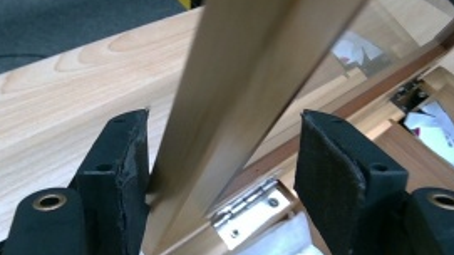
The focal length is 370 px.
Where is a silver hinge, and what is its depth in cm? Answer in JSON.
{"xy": [240, 218], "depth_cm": 14.7}
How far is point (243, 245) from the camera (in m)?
0.154
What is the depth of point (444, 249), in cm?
5.8
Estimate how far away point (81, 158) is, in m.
0.233
